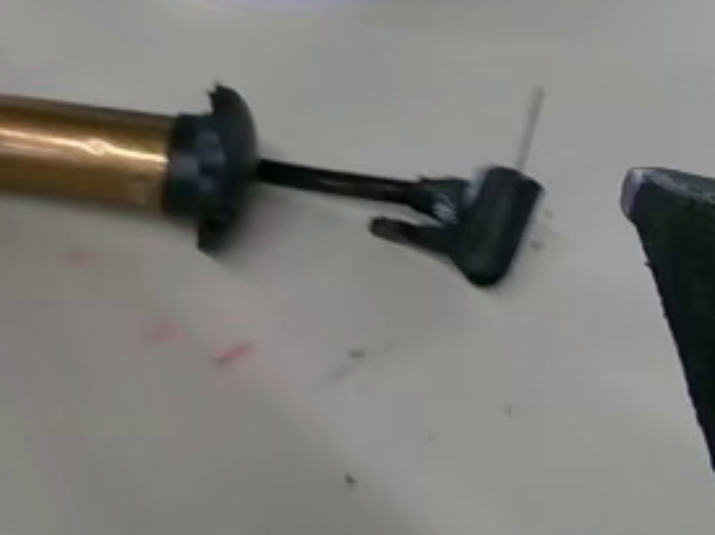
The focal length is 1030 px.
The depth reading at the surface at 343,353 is 26.8 cm.
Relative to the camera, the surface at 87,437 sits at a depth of 23.9 cm.
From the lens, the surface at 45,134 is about 27.3 cm away.
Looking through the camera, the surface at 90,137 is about 27.3 cm away.
